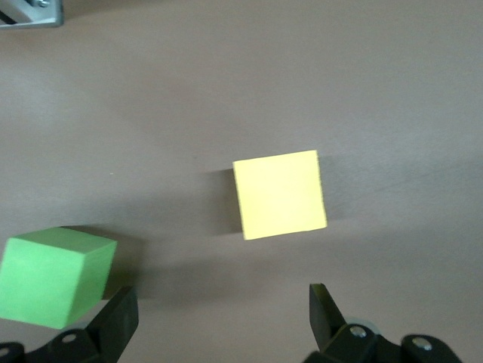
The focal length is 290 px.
Question: Looking from the camera, on which side of the green cube at (54, 268) would you fail to find the yellow block at (279, 188), right or left?
a. right b. left
Answer: b.

Question: Ranked by vertical place in the image, with rank 1 nearest the top edge, which of the green cube at (54, 268) or the yellow block at (279, 188) has the lower-numbered rank?
a. the yellow block b. the green cube
Answer: a.

Question: Would moving the gripper rightward in the image take it from the yellow block at (279, 188) toward the green cube at (54, 268)?
a. no b. yes
Answer: a.

